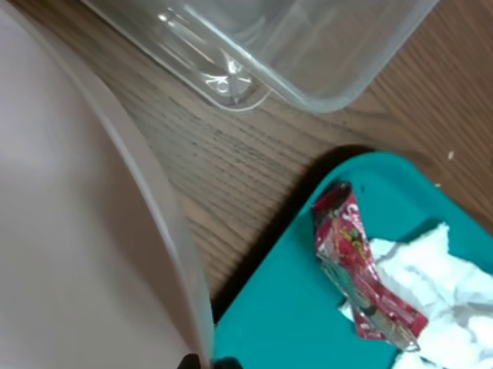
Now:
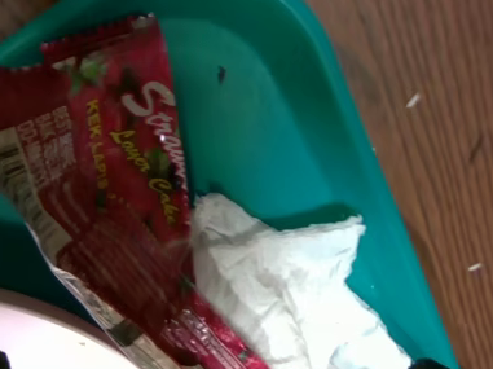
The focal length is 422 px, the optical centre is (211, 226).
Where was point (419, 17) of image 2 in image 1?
[440, 121]
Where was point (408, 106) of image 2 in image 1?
[449, 158]
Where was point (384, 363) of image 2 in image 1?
[486, 286]
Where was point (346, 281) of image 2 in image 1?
[448, 252]
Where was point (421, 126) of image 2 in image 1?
[459, 163]
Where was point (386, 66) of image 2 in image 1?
[431, 148]
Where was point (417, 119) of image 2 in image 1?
[456, 162]
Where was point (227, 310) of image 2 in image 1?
[395, 290]
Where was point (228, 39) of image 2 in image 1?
[361, 175]
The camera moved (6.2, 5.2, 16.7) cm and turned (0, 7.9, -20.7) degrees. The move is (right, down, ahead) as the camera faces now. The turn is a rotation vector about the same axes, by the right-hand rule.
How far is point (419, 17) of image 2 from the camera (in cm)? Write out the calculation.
Same point in image 1: (440, 121)
Lens distortion: small
With the camera's turn undone = (440, 121) rotated by (0, -7.9, 20.7) degrees = (391, 200)
Disparity in y = 200 − 17 = 183 px
Pixels from centre = 200 − 226 = -26 px
Depth = (focal length × move down − pixels from centre × move ahead) ÷ disparity = (422 × 5.2 − (-26) × 16.7) ÷ 183 = (2194.4 − (-434.2)) ÷ 183 = 2628.6 ÷ 183 = 14.4 cm
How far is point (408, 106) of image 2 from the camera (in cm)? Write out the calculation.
Same point in image 1: (449, 158)
Lens distortion: small
With the camera's turn undone = (449, 158) rotated by (0, -7.9, 20.7) degrees = (386, 235)
Disparity in y = 235 − 106 = 129 px
Pixels from centre = 235 − 226 = 9 px
Depth = (focal length × move down − pixels from centre × move ahead) ÷ disparity = (422 × 5.2 − 9 × 16.7) ÷ 129 = (2194.4 − 150.3) ÷ 129 = 2044.1 ÷ 129 = 15.8 cm
